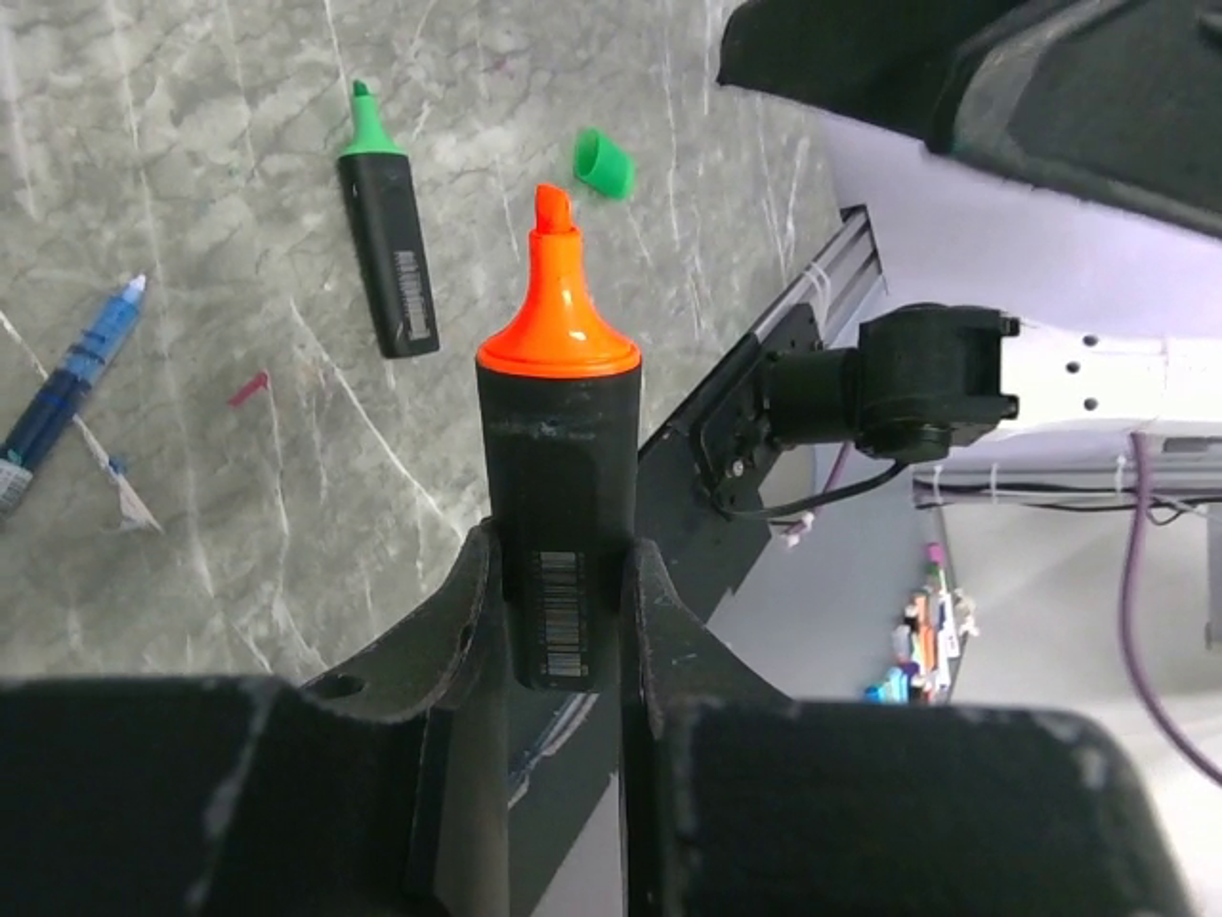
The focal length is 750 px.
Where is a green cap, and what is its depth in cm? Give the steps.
Position in the image: (604, 167)
Opposite edges: (576, 144), (630, 189)
Size in pixels = √((630 - 576)² + (189 - 144)²) = 70 px
Physical size ≈ 3.5 cm
Distance from the camera = focal length · physical size / size in pixels = 750 · 3.5 / 70 = 37.5 cm
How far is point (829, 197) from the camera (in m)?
0.645
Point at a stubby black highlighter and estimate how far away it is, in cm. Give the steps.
Position in the image: (375, 170)
Opposite edges: (355, 83), (414, 355)
Size in pixels = √((414 - 355)² + (355 - 83)²) = 278 px
Physical size ≈ 9.9 cm
Distance from the camera = focal length · physical size / size in pixels = 750 · 9.9 / 278 = 26.7 cm
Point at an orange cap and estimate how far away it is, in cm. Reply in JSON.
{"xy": [558, 339], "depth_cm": 11.6}
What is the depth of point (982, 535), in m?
0.935
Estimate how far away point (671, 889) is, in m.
0.030
